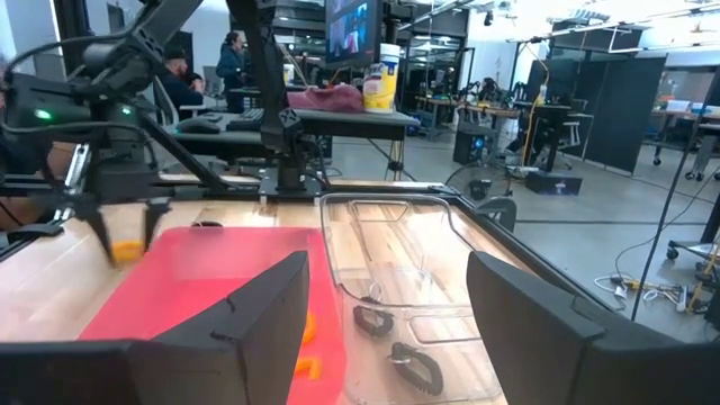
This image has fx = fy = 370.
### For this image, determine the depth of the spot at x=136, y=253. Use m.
0.486 metres

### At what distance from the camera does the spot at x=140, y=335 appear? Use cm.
33.7 centimetres

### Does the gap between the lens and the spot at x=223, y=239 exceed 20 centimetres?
yes

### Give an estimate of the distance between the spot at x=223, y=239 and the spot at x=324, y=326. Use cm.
17.4 centimetres

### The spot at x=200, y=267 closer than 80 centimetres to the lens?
yes

